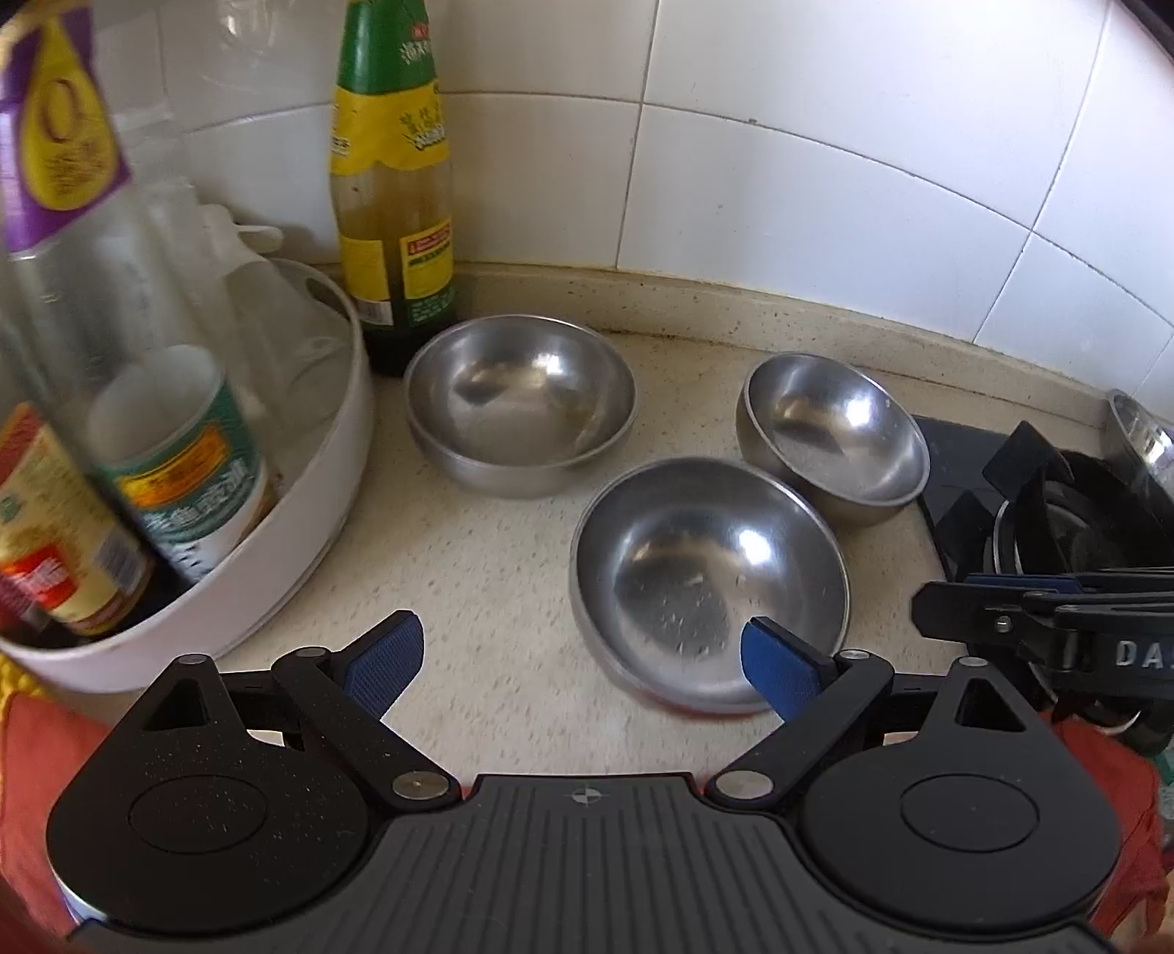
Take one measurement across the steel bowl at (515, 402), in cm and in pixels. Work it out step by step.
Actual span ≈ 11.1 cm
Edges: (406, 406), (636, 406)
Span in pixels = 636 - 406 = 230 px
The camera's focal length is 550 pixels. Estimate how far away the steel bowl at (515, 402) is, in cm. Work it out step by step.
Distance from the camera = focal length * actual span / span in pixels = 550 * 11.1 / 230 = 26.5 cm
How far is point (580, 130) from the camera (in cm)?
27.8
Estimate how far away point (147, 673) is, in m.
0.170
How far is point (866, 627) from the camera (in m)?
0.253
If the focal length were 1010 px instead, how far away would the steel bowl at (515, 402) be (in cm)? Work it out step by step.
Distance from the camera = focal length * actual span / span in pixels = 1010 * 11.1 / 230 = 48.7 cm
